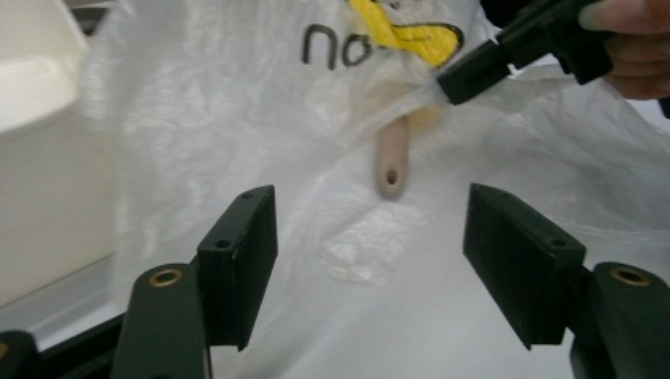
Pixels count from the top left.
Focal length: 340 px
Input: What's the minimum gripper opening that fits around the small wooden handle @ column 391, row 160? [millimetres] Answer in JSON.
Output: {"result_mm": 23}
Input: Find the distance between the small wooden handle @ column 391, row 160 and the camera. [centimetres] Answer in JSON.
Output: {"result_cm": 24.5}
